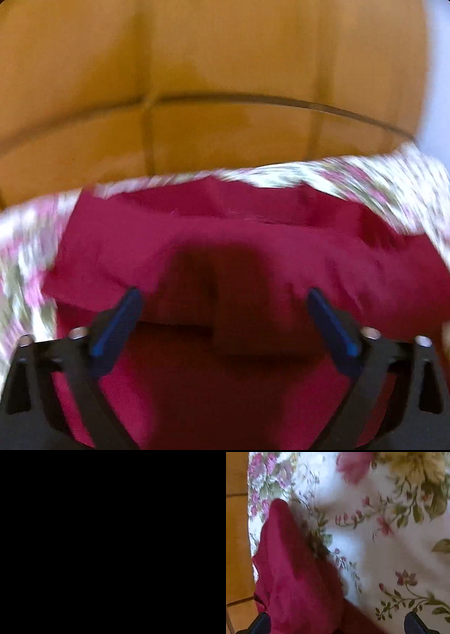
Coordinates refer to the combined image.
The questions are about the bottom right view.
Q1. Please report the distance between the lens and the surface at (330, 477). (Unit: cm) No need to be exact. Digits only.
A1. 17

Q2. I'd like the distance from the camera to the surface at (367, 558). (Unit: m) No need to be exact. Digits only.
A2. 0.15

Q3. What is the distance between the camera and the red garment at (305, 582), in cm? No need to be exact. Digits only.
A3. 16

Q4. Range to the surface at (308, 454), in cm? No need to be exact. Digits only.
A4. 20

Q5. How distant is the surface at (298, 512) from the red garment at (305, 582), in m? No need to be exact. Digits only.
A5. 0.11

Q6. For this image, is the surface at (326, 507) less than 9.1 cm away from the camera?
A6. Nope

